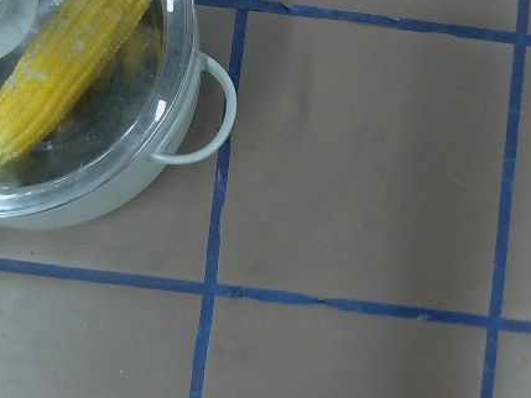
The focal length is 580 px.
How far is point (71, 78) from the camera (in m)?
0.385
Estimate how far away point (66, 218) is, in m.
0.403
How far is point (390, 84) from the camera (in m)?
0.478
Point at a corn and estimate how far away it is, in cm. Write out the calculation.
Pixel: (95, 19)
Endpoints: (26, 52), (80, 94)
Size in the image = √((80 - 26)² + (94 - 52)²) = 68 px
Physical size ≈ 4.4 cm
Distance from the camera = focal length × physical size / size in the image = 580 × 4.4 / 68 = 37.5 cm
